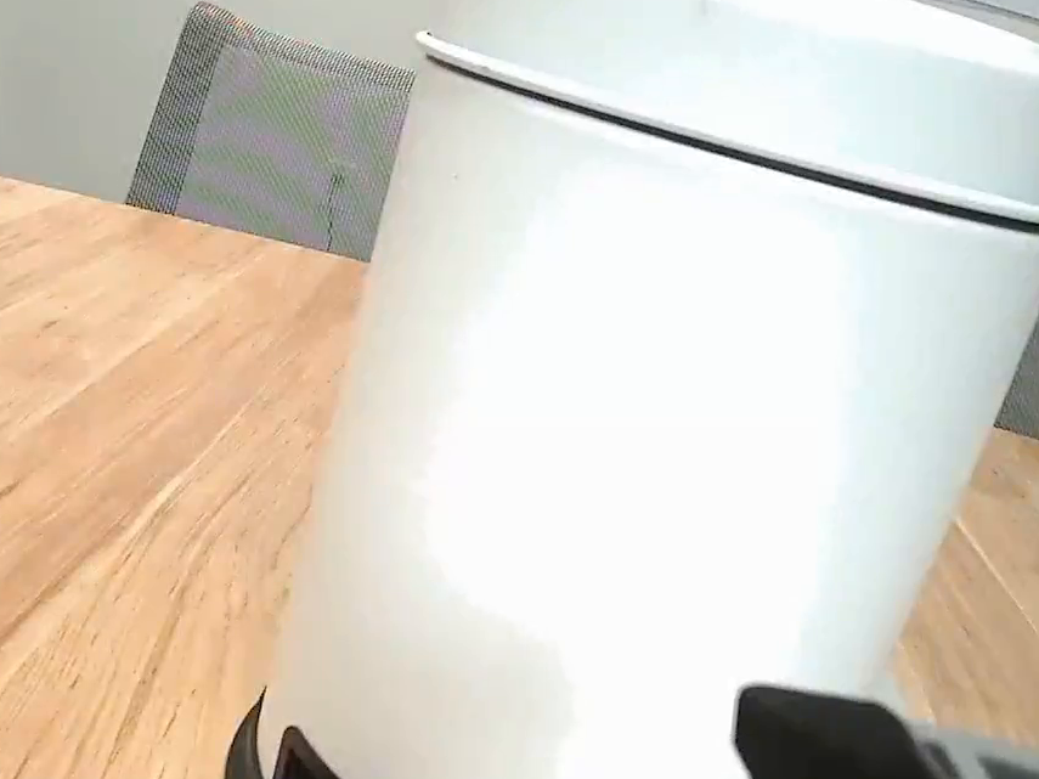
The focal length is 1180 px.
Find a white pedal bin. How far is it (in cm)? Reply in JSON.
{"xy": [687, 484], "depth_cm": 24.9}
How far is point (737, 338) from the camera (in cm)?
23.7
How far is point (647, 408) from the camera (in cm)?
24.6
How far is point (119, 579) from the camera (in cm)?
47.1
